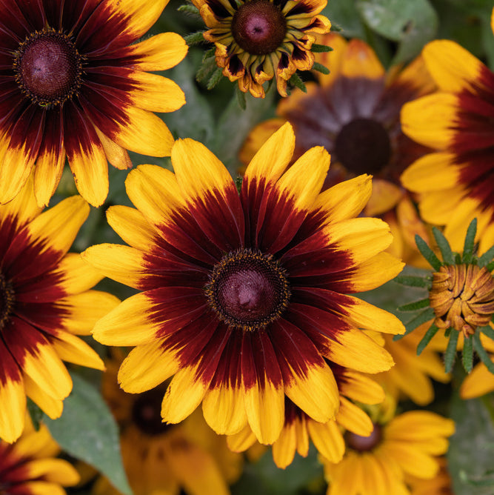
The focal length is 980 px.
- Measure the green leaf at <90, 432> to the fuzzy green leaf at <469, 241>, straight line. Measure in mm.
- 120mm.
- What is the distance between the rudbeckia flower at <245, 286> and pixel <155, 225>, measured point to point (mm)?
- 27mm.
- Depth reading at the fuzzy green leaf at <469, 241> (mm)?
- 235mm.
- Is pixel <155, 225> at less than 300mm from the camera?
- Yes.
